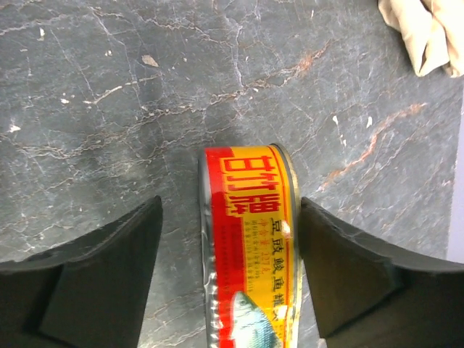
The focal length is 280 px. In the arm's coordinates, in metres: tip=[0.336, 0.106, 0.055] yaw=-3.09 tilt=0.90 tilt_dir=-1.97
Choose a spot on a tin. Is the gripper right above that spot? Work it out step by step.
Tin: at (249, 199)
Going straight down, the gripper lands at: (228, 206)
Gap right in the picture ~ -0.007 m, after correcting for the viewing angle (in raw pixels, the point is right of the landing spot)
Gap up in the picture ~ 0.009 m
Picture right, in the arm's axes = (cos(yaw), sin(yaw)) = (cos(-3.09), sin(-3.09)) = (-0.999, -0.052)
Picture up, in the arm's axes = (-sin(yaw), cos(yaw)) = (0.052, -0.999)
Move = gap right * picture right + gap up * picture up = -0.007 * (-0.999, -0.052) + 0.009 * (0.052, -0.999) = (0.007, -0.009) m
Target = tip + move = (0.336, 0.106) + (0.007, -0.009) = (0.343, 0.097) m
Length of the move = sqrt(0.007**2 + (-0.009)**2) = 0.011 m
Lined up (within 0.02 m)? 0.011 < 0.02, so yes
